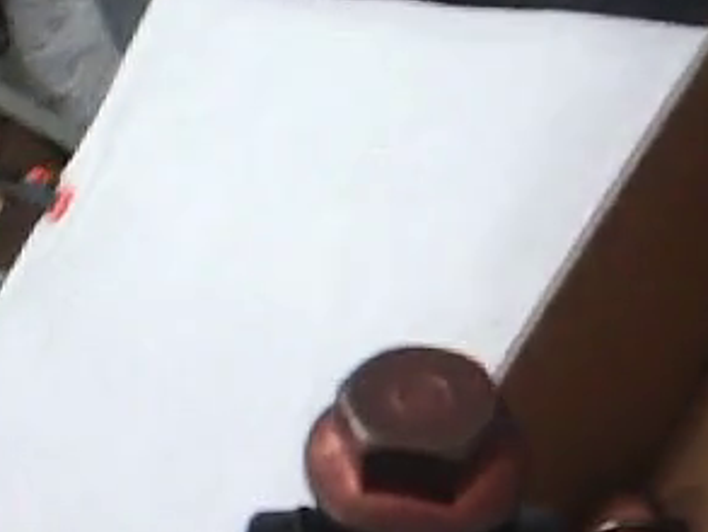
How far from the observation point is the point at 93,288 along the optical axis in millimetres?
546

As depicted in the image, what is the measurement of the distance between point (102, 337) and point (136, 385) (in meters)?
0.05

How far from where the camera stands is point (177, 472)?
1.373 feet

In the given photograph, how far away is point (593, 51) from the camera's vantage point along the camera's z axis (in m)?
0.34

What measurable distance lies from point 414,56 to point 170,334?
147 mm

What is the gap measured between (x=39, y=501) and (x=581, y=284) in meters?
0.33

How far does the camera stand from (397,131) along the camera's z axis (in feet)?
1.33

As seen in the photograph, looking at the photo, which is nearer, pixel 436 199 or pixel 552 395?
pixel 552 395

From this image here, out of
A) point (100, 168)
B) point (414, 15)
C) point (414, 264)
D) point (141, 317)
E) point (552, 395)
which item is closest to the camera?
point (552, 395)

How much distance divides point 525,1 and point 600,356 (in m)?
0.17

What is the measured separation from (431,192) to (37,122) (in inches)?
71.82

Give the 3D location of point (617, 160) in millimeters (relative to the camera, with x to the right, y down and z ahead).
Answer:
(71, -28, 315)

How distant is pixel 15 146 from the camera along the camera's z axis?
2.23m

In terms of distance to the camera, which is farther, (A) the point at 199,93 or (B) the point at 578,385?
(A) the point at 199,93

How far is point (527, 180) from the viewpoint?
0.34 m

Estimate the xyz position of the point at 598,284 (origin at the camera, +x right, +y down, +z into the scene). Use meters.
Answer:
(0.049, 0.004, 0.234)

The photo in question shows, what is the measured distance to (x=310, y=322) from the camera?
15.56 inches

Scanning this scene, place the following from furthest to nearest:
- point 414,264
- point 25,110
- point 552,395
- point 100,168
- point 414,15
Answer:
point 25,110
point 100,168
point 414,15
point 414,264
point 552,395

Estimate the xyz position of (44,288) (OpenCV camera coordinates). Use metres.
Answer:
(-0.152, 0.011, 0.589)

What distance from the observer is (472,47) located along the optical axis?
0.39 m

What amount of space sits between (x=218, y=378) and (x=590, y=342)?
21.1 centimetres

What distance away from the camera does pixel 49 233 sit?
616 millimetres

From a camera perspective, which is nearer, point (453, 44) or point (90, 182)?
point (453, 44)
